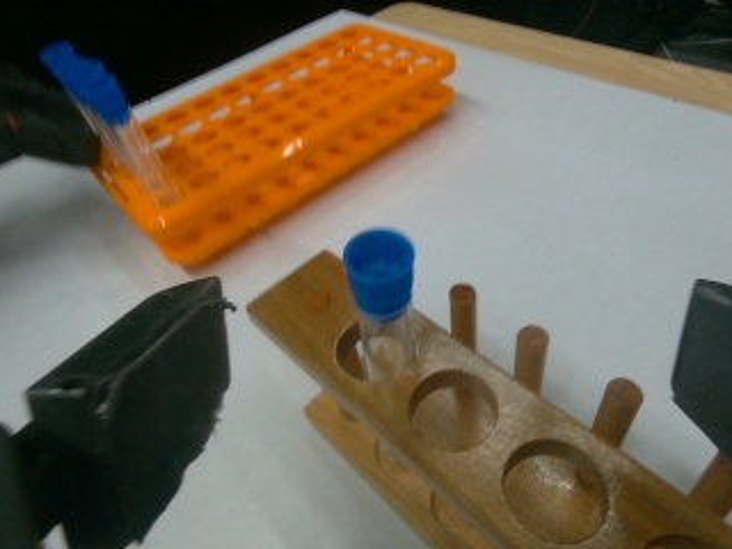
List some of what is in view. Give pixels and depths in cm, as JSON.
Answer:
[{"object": "lone blue-capped tube", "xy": [380, 307], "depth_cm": 11.5}]

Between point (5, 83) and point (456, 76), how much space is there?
1.055 ft

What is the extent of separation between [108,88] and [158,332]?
21.1 centimetres

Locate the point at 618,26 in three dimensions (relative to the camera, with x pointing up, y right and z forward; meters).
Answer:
(0.722, 0.734, 1.387)

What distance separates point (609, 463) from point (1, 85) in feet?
1.208

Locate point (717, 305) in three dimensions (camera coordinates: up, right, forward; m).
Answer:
(-0.005, 0.053, 0.071)

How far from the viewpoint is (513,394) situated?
12.6cm

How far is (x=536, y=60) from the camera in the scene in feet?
1.520

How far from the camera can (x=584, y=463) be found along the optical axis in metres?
0.113

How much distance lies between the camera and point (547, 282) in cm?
25.6

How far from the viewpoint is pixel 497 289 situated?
26.0 cm

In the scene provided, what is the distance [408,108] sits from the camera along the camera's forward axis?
1.179 feet

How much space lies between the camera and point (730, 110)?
36.0 cm

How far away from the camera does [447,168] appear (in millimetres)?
340

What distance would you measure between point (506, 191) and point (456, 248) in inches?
2.35

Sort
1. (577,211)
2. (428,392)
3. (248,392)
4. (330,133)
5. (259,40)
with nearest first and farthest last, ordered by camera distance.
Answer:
(428,392), (248,392), (577,211), (330,133), (259,40)

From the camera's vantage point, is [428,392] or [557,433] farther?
[428,392]
